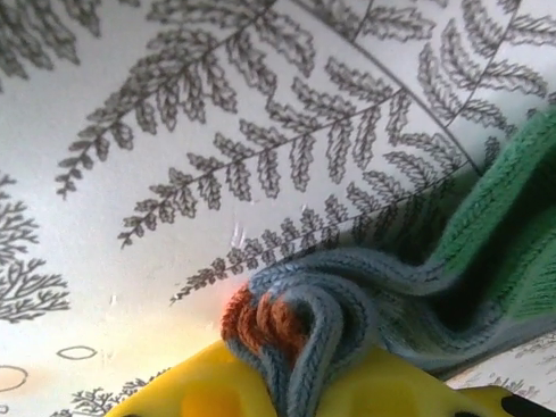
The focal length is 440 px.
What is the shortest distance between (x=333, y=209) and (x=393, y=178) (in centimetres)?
1.1

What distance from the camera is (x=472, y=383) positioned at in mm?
186

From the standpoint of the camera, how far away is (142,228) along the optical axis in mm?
65

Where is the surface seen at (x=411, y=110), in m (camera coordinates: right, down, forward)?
(0.020, -0.014, 0.064)

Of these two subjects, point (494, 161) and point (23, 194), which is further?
point (494, 161)

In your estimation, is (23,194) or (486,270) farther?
(486,270)

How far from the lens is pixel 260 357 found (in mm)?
80

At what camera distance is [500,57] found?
0.205 ft

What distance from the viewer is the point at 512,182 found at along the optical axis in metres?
0.069

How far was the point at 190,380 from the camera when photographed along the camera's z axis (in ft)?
0.244

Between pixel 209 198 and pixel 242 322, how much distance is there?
2.9cm

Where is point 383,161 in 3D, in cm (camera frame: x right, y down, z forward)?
(1.7, -0.7, 7.1)

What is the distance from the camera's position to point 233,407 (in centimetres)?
7.2

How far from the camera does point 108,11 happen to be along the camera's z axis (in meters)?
0.043

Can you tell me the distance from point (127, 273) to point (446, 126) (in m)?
0.055

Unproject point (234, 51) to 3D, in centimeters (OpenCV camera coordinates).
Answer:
(-0.5, -1.8, 5.0)

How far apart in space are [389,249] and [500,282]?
0.86 inches

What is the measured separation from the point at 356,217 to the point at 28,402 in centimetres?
7.4

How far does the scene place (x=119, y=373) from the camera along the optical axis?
91 mm

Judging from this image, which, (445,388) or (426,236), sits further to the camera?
(426,236)
